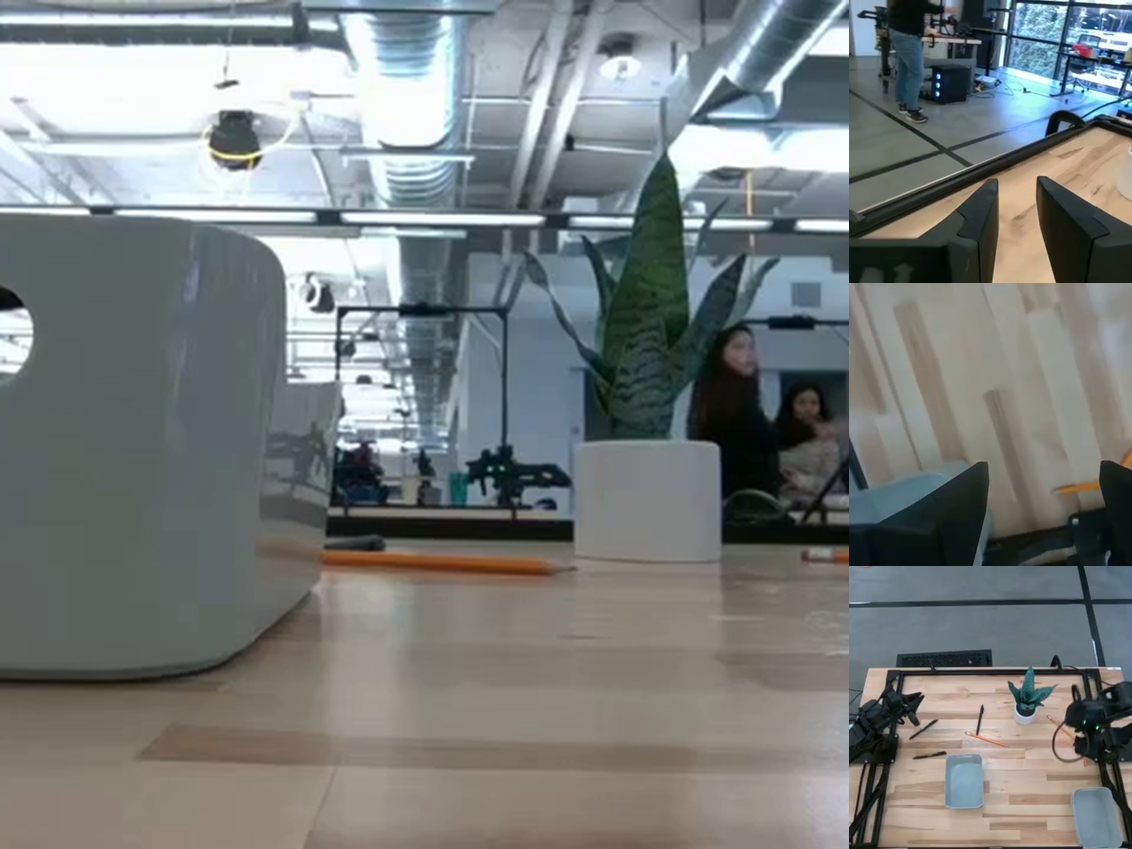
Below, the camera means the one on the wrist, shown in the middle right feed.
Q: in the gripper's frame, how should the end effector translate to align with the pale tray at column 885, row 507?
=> 23.0cm left / 21.1cm down
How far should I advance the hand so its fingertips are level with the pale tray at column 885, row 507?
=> 24.1cm
